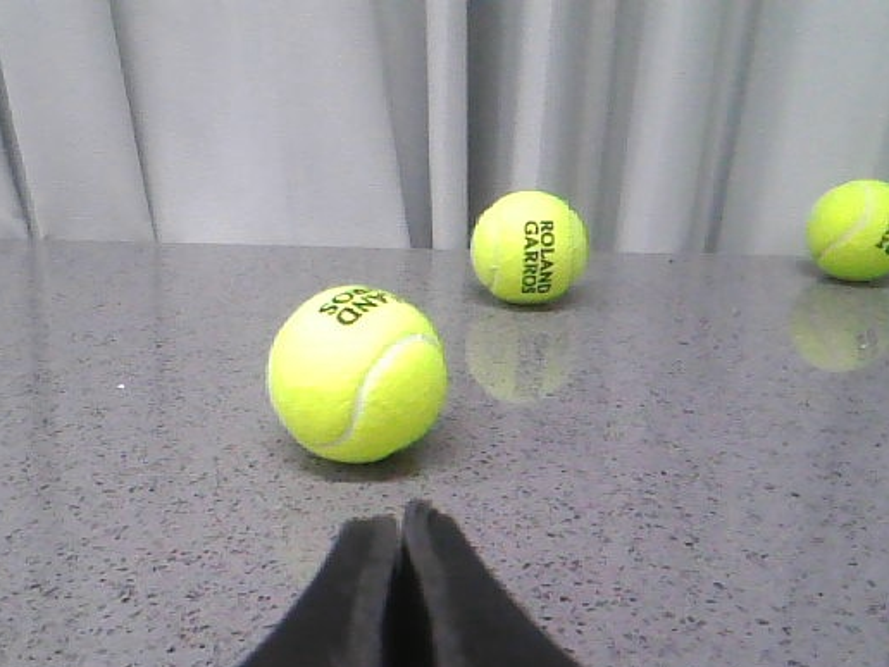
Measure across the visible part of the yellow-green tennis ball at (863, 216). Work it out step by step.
Actual size ≈ 6.4 cm
Endpoints: (863, 180), (863, 280)
Size in the image = 280 - 180 = 100 px
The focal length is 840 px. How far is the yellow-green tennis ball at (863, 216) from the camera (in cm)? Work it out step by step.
Distance = focal length * actual size / size in the image = 840 * 6.4 / 100 = 53.8 cm
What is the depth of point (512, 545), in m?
0.282
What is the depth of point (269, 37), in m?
0.608
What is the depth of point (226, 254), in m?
0.640
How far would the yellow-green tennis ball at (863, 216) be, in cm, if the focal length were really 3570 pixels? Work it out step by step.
Distance = focal length * actual size / size in the image = 3570 * 6.4 / 100 = 228.5 cm
